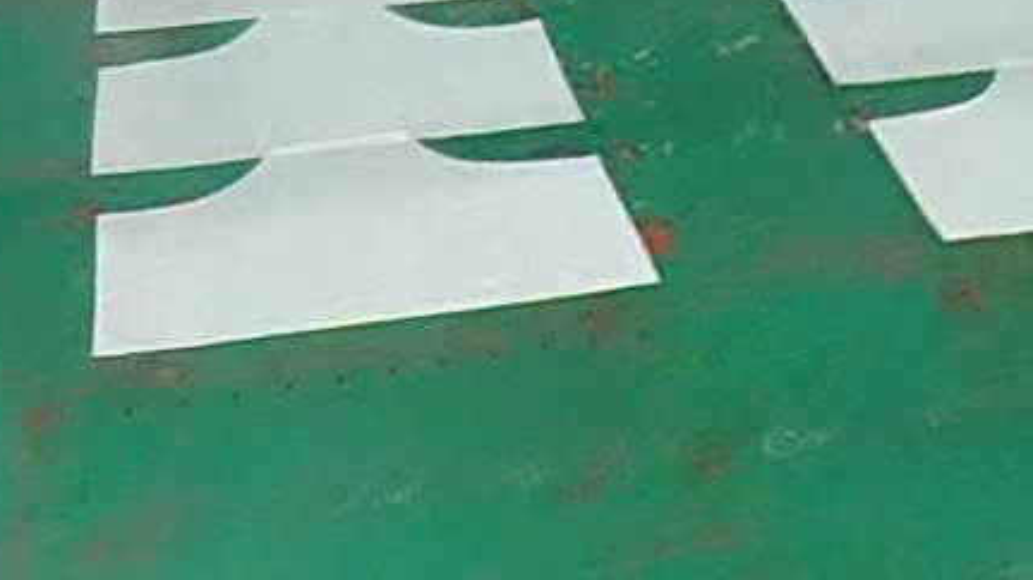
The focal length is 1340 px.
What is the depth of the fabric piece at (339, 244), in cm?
84.2
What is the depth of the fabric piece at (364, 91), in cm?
95.8
